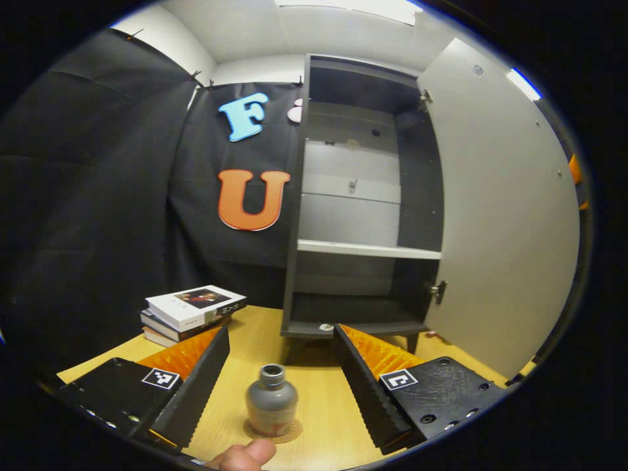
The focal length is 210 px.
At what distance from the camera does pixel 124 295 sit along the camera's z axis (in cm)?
54.5

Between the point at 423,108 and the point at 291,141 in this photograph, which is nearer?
the point at 423,108

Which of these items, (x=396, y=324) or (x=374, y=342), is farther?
(x=396, y=324)

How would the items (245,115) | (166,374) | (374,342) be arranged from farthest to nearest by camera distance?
(245,115), (374,342), (166,374)

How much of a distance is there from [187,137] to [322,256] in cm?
91.4

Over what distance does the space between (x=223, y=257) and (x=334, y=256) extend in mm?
461

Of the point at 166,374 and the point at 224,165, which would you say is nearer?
the point at 166,374

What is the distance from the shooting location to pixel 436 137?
43.1cm

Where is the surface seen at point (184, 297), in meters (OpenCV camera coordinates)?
(-0.357, 0.201, 0.478)

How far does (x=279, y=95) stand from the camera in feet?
2.939

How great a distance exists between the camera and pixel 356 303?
1.899 ft

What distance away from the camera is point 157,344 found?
34.9 centimetres

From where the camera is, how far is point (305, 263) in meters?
0.644

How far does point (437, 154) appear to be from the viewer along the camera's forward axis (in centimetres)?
43.8

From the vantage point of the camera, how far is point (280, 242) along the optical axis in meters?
0.826

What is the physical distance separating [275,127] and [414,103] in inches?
25.31

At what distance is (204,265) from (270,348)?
0.506 metres

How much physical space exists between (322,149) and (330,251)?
45.9 centimetres

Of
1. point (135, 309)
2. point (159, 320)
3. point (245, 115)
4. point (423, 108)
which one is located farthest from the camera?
point (245, 115)

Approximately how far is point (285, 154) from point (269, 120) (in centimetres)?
24.7

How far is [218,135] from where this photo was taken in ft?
2.727

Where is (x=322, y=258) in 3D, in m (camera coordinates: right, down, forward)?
(0.026, 0.082, 0.646)

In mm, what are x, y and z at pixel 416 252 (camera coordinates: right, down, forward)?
(217, 40, 403)
